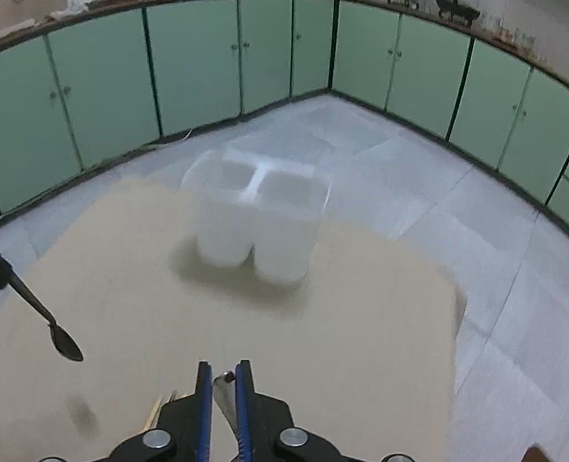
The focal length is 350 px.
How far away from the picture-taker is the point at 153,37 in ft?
4.24

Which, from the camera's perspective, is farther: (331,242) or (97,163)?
(97,163)

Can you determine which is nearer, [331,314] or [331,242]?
[331,314]

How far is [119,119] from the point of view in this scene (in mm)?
1394

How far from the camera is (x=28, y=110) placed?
40.90 inches

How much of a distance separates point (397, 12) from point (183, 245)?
81.61 inches

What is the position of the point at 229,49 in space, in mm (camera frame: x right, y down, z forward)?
(-237, -949, 1601)

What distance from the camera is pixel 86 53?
1110 millimetres

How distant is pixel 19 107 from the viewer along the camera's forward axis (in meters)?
1.00

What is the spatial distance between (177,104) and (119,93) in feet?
1.05

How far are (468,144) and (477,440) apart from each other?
5.504ft

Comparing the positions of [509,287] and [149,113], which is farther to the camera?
[149,113]

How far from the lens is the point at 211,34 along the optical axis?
4.854ft

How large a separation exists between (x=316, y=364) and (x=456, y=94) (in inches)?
78.43

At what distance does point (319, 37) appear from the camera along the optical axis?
205.4cm

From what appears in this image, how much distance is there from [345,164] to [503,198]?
0.95 meters

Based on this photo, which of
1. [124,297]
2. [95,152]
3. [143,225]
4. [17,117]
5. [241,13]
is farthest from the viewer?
[241,13]

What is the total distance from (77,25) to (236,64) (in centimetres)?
85.8

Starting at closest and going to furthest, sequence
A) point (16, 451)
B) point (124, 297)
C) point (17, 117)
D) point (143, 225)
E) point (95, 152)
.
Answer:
point (16, 451)
point (124, 297)
point (143, 225)
point (17, 117)
point (95, 152)

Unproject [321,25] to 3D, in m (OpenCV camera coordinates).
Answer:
(0.303, -1.371, 2.004)

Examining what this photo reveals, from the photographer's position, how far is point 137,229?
0.47 m

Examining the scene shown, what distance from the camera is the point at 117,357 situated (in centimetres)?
32.1

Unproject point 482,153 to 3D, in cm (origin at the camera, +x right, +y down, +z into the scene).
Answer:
(121.2, -50.1, 182.5)
